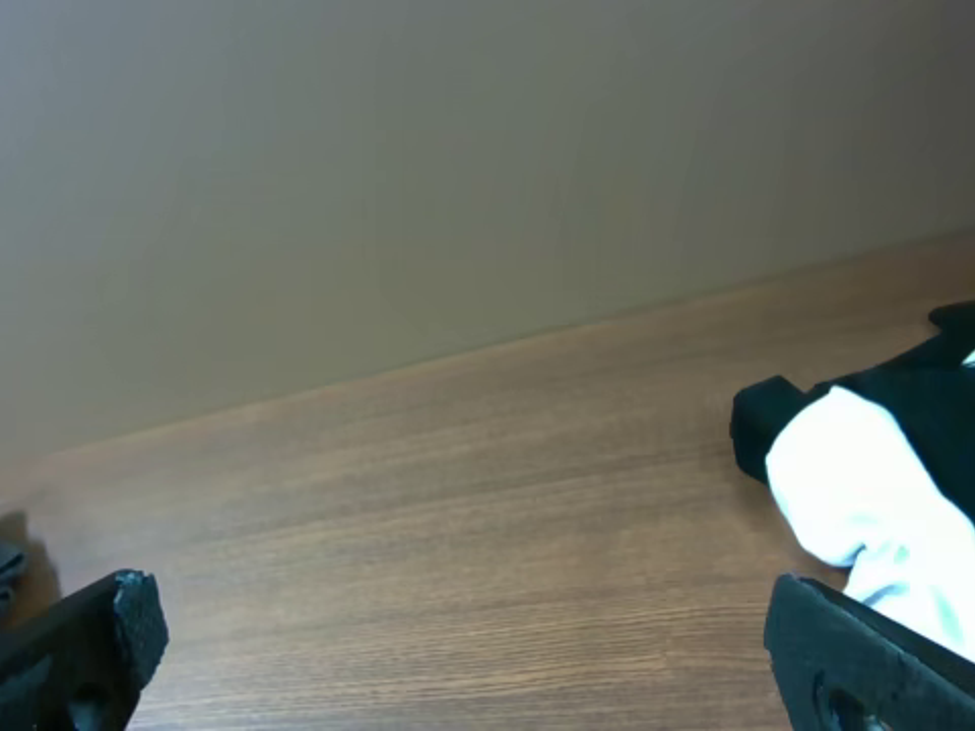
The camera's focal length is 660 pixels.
Please estimate how far the white garment at 874,520 lies ahead of the gripper tips along its pointing axis. 15.9 centimetres.
how far left or right do the fingers have to go to be in line with the white garment at 874,520 17.6 centimetres right.
